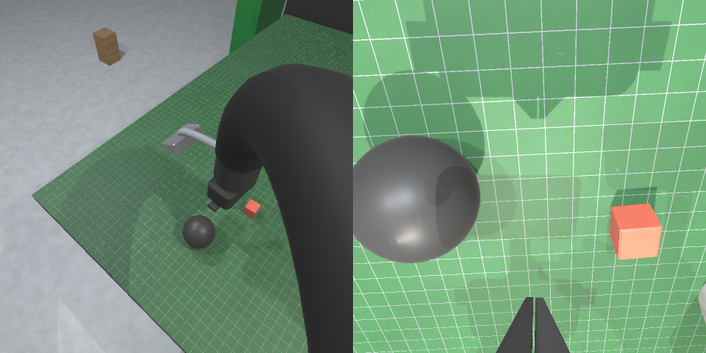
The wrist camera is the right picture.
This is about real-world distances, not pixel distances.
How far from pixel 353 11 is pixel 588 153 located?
0.143 metres

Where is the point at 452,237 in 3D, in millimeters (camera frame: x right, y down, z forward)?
(-37, 30, 149)

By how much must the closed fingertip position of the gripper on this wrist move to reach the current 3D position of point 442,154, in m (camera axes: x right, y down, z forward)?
(-0.044, -0.062, 0.022)

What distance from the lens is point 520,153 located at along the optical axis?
0.189 meters

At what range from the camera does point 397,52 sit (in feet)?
0.521

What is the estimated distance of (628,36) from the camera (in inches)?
6.06

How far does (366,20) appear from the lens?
0.496 ft

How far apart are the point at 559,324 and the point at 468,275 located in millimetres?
102

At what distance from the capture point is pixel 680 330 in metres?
0.287

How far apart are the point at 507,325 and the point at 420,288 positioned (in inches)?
3.41

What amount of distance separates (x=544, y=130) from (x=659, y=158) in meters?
0.076

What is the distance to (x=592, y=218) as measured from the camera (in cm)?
21.6

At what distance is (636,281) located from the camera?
25.0 centimetres

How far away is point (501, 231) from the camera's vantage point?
222 mm

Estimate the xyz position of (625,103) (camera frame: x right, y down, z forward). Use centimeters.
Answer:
(5.5, -4.2, 17.2)

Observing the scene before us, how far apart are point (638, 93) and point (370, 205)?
14.7 cm

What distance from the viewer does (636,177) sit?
0.198m

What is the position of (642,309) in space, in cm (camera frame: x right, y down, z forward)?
(10.1, 11.9, 27.0)

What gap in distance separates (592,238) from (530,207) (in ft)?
0.180
